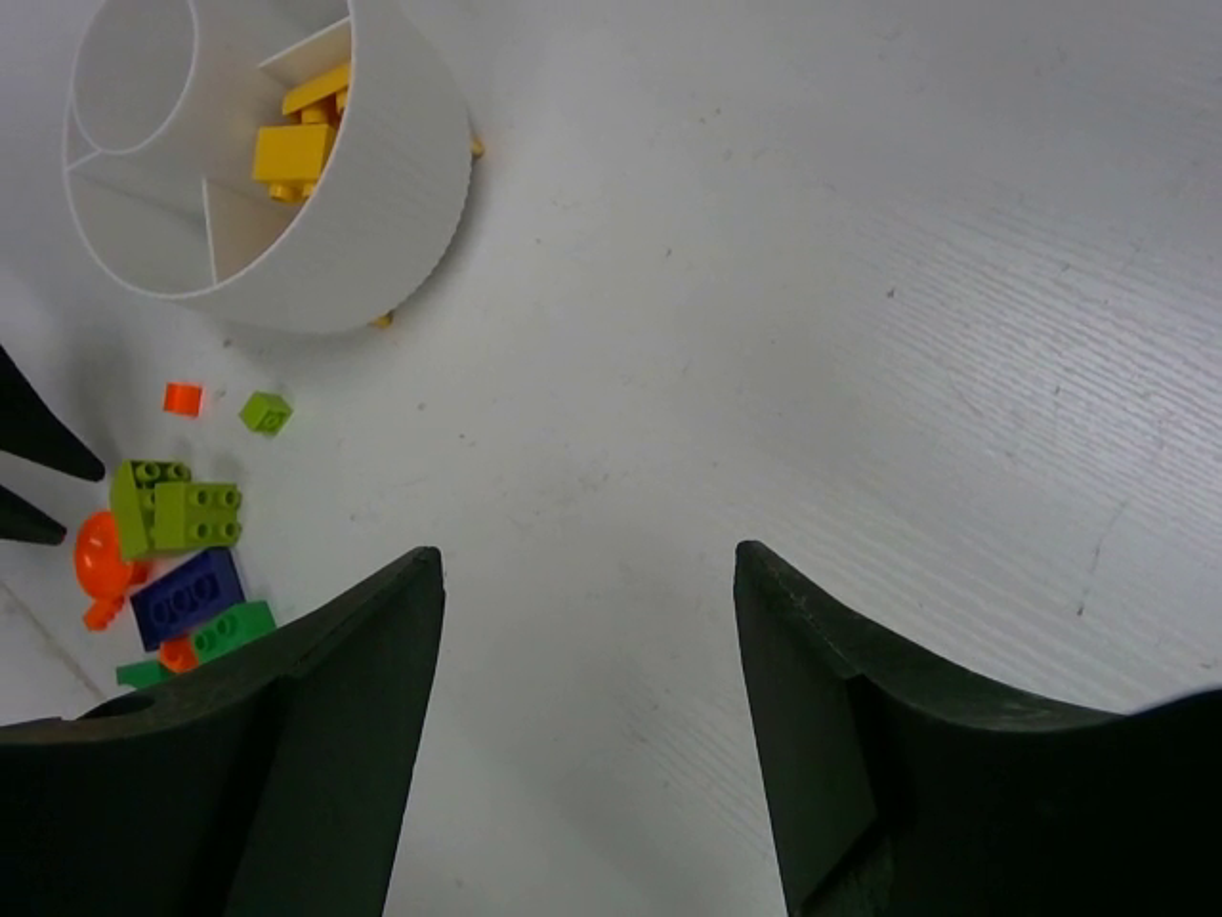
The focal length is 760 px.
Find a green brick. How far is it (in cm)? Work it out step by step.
Pixel: (249, 619)
Opposite edges: (195, 647), (270, 610)
Span in pixels = sqrt((270 - 195)^2 + (647 - 610)^2) = 84 px
True span ≈ 3.8 cm
Distance from the camera = focal length * true span / span in pixels = 760 * 3.8 / 84 = 34.4 cm
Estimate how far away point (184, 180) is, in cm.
27.2
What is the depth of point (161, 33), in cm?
26.9
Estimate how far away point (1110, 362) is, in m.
0.245
